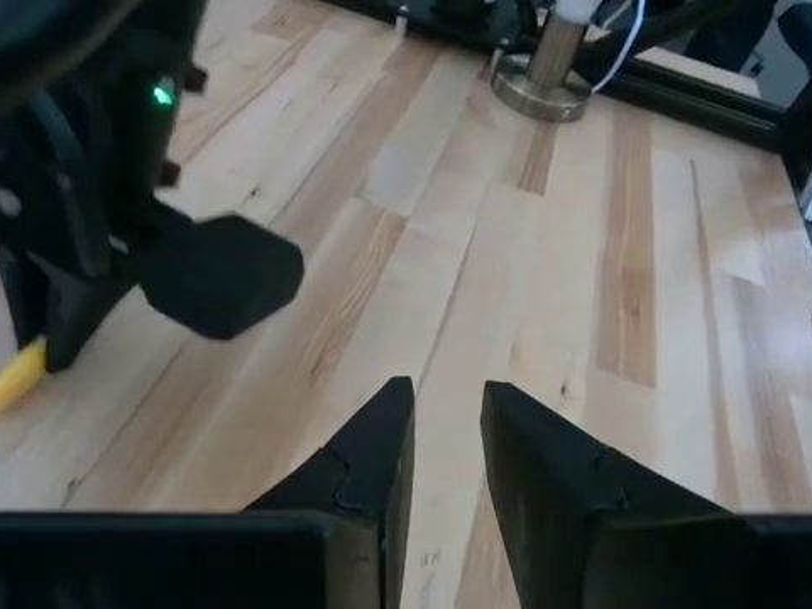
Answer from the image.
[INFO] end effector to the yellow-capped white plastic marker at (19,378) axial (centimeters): 11.6
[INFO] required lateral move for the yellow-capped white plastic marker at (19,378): left
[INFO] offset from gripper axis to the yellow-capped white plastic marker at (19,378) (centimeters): left 17.8; down 5.4
